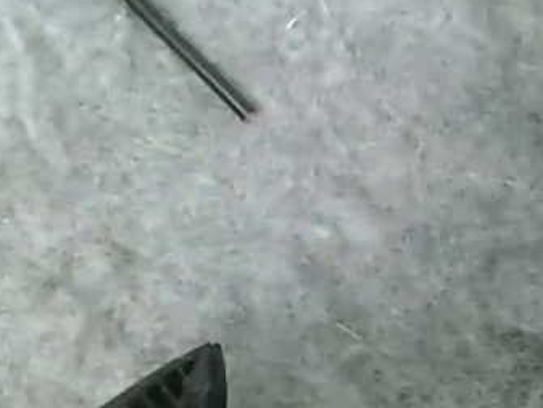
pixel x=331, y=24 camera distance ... 15.3 centimetres
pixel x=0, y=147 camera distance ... 14.1 centimetres
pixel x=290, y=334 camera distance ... 13.9 centimetres
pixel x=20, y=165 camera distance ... 14.0 centimetres
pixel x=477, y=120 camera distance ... 15.1 centimetres
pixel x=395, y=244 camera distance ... 14.5 centimetres
